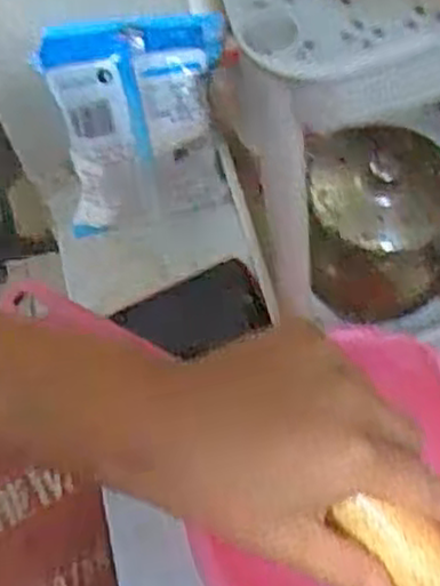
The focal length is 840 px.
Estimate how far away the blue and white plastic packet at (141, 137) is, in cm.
53.7
